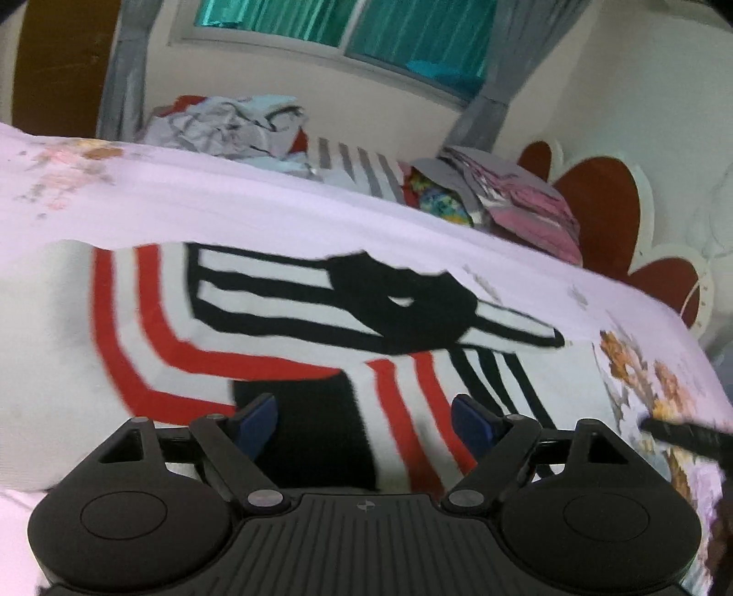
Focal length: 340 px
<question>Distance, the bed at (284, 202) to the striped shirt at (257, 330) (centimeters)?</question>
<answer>19.4 centimeters</answer>
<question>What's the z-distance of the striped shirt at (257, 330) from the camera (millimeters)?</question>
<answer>224 millimeters</answer>
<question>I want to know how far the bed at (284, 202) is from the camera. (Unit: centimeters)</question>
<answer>35.9 centimeters</answer>
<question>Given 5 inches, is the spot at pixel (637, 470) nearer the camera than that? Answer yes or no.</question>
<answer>yes</answer>
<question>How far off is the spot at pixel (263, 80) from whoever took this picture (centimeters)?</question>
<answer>129.4 centimeters</answer>
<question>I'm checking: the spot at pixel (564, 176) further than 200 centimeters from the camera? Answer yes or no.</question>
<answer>no</answer>
